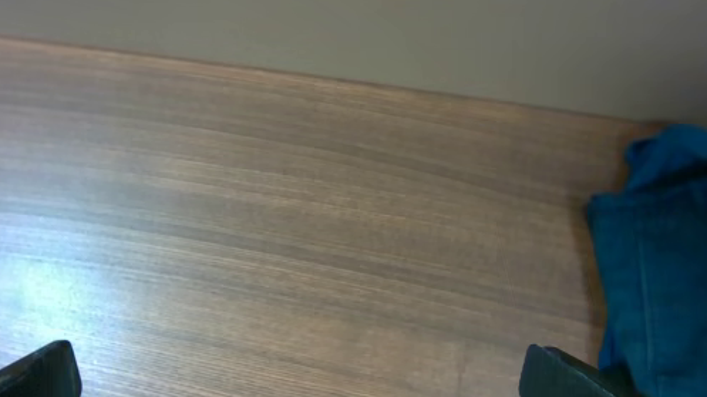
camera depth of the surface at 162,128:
523 millimeters
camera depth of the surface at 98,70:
551 millimeters
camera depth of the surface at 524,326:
461 millimeters
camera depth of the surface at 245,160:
513 millimeters
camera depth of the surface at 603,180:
534 millimeters
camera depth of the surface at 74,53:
560 millimeters
